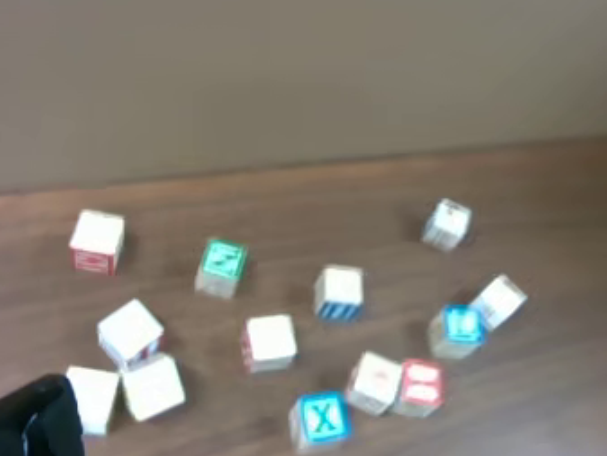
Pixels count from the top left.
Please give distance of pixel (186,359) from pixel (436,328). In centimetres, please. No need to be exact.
20 cm

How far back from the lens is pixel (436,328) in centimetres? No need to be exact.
48 cm

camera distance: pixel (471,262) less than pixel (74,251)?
No

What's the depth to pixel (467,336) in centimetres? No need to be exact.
47 cm

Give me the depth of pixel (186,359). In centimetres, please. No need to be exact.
44 cm

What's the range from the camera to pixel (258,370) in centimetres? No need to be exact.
44 cm

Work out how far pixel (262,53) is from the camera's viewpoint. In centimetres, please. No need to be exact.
45 cm

